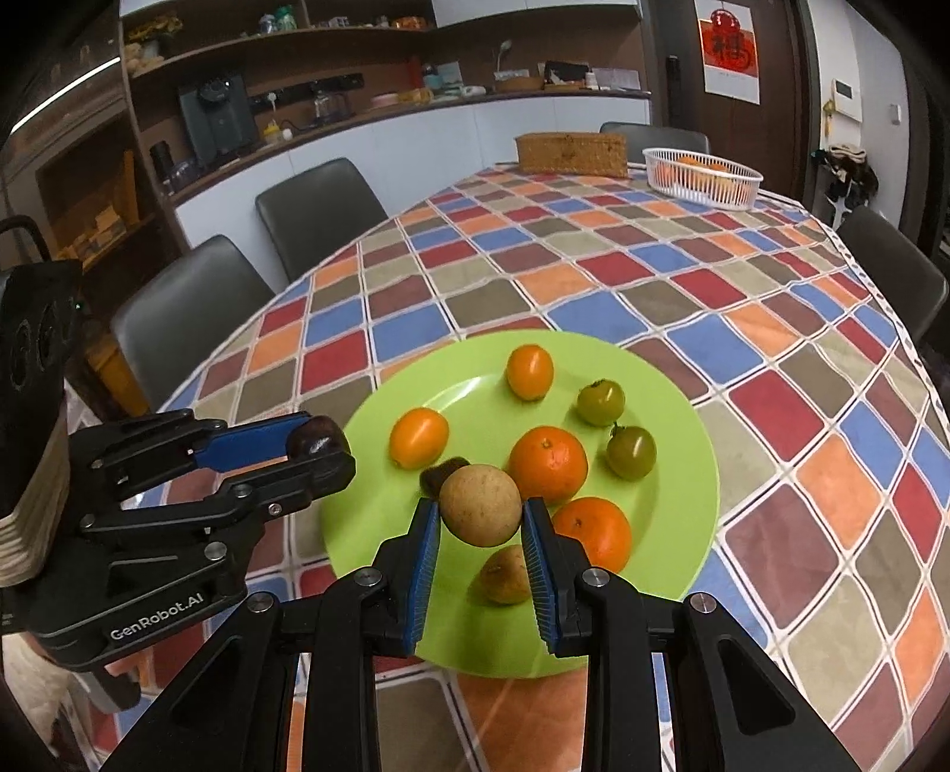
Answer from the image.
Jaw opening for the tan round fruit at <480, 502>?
2.7cm
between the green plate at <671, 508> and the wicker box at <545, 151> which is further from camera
the wicker box
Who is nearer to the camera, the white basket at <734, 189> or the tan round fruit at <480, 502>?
the tan round fruit
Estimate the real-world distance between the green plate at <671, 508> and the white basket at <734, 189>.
68.3cm
